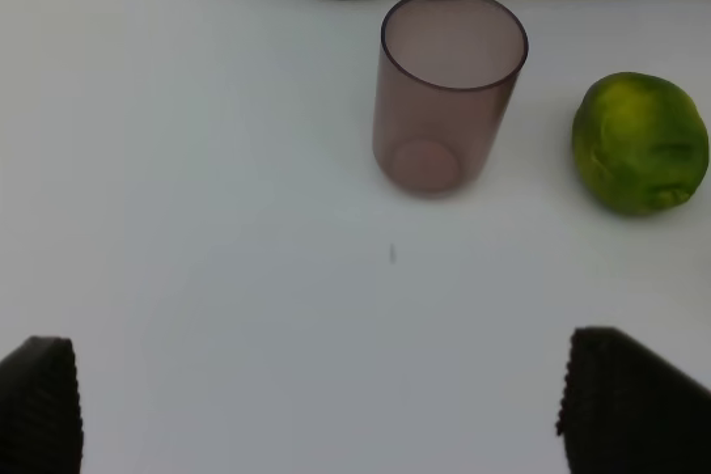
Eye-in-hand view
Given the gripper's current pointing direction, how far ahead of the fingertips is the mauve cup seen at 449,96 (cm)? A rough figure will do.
24
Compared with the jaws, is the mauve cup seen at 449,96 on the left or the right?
right
